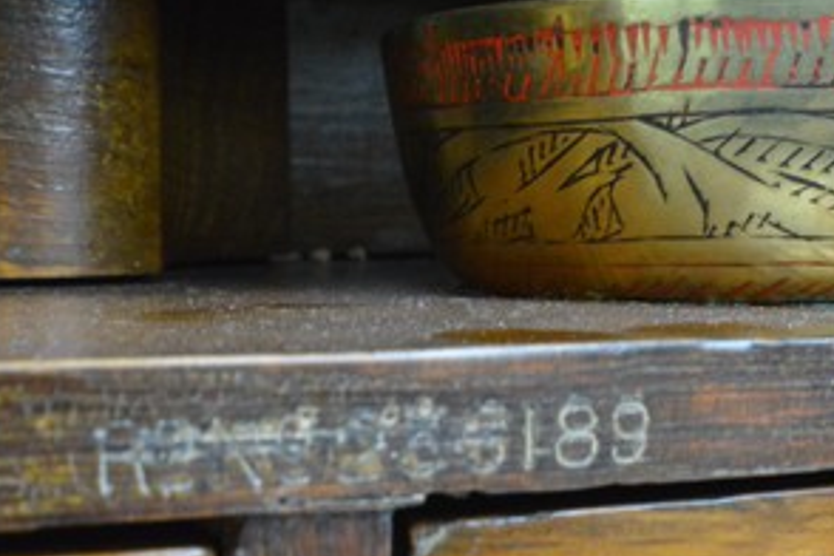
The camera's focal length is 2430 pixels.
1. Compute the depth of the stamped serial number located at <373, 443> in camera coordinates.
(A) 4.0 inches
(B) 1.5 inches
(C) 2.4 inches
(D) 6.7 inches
(D) 6.7 inches
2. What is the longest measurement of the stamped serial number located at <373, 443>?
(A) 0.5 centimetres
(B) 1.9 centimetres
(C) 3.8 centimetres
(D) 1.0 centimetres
(C) 3.8 centimetres
